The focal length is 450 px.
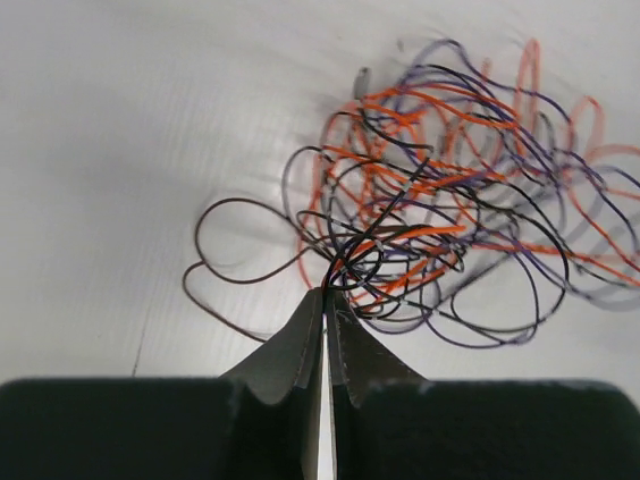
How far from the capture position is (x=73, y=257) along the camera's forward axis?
21.7cm

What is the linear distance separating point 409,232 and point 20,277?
198mm

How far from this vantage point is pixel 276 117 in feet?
0.736

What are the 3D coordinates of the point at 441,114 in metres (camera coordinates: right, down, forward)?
(0.065, -0.068, 0.243)

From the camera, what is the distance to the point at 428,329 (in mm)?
275

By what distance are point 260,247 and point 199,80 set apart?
0.088m

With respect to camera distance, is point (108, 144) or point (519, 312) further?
point (519, 312)

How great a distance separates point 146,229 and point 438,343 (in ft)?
0.607

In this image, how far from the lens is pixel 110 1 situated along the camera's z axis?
197mm

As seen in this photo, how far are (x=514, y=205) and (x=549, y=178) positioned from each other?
0.090 ft

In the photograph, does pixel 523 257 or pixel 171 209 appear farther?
pixel 523 257

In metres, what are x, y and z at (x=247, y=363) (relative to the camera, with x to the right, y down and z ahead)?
(-0.014, 0.024, 0.085)

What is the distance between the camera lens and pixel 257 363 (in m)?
0.085

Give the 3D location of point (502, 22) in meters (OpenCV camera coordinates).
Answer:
(0.097, -0.116, 0.238)

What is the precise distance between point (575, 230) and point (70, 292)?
0.969 feet

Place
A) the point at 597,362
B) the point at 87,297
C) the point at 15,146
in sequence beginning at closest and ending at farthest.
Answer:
the point at 15,146 → the point at 87,297 → the point at 597,362

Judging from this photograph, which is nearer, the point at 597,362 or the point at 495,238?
the point at 495,238

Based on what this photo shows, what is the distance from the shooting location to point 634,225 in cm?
28.9

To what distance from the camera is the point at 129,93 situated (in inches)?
8.13

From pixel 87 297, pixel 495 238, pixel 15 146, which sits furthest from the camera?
pixel 495 238

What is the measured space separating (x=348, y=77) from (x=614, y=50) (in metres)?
0.161

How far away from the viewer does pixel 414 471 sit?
0.095 ft

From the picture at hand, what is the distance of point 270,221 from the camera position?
0.774ft
